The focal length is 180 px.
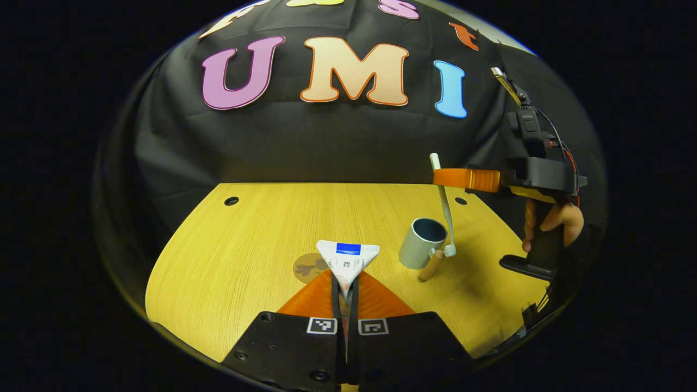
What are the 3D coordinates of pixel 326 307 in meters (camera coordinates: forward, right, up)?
(0.080, -0.012, -0.070)

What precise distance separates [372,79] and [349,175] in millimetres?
406

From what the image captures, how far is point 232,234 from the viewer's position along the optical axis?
0.35 metres

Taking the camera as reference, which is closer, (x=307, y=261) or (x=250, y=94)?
(x=307, y=261)

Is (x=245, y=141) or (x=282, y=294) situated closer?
(x=282, y=294)

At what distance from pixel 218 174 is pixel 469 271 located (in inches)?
33.35

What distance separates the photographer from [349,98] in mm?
468

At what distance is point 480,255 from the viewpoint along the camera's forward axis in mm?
328

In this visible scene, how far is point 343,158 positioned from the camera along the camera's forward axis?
1.969 feet

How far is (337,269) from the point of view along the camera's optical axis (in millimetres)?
121

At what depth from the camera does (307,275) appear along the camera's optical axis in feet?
0.88

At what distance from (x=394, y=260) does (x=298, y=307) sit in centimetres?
26.8

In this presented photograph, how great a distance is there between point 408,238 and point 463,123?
24.81 inches

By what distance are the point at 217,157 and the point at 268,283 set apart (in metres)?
0.52

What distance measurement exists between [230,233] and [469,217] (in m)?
0.72

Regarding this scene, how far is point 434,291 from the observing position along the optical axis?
245 millimetres

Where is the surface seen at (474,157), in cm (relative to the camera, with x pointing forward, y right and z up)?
(64.6, 59.5, 22.2)

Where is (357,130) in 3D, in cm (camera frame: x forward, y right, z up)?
(54.4, 3.2, 26.0)

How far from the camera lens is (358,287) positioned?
10.5 cm

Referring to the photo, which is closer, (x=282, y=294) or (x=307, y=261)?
(x=282, y=294)

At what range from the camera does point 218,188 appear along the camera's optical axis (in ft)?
1.73

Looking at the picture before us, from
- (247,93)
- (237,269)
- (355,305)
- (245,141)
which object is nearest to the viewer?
(355,305)

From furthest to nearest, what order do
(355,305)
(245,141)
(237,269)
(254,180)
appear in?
(254,180)
(245,141)
(237,269)
(355,305)
